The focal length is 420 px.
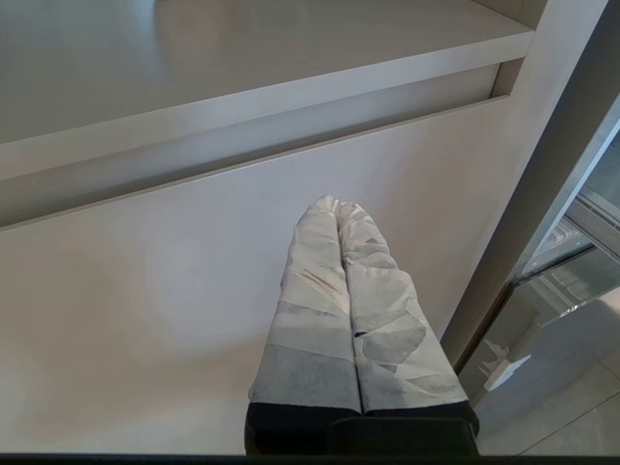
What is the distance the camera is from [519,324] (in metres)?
0.565

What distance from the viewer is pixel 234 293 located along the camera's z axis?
353 millimetres

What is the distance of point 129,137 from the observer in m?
0.220

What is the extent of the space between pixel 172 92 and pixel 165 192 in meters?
0.060

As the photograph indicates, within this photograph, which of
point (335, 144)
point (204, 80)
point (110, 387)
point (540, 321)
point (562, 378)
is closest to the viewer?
point (204, 80)

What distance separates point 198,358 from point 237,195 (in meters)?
0.193

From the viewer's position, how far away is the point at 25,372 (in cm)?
30.6

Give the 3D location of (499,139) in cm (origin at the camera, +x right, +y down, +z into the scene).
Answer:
(16.4, -8.1, 37.3)

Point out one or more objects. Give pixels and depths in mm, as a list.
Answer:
- beige cabinet door (112,310): 302 mm

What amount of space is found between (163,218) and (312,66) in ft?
0.427

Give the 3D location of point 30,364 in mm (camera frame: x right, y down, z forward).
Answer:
(-203, 96, 301)

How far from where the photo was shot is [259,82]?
0.774 feet

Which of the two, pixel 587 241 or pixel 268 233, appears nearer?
pixel 268 233

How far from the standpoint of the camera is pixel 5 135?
19.7 centimetres

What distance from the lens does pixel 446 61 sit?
0.926ft

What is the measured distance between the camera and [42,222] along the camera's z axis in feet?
0.761

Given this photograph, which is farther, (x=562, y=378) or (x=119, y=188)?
(x=562, y=378)

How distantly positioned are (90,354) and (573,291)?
1.851 ft
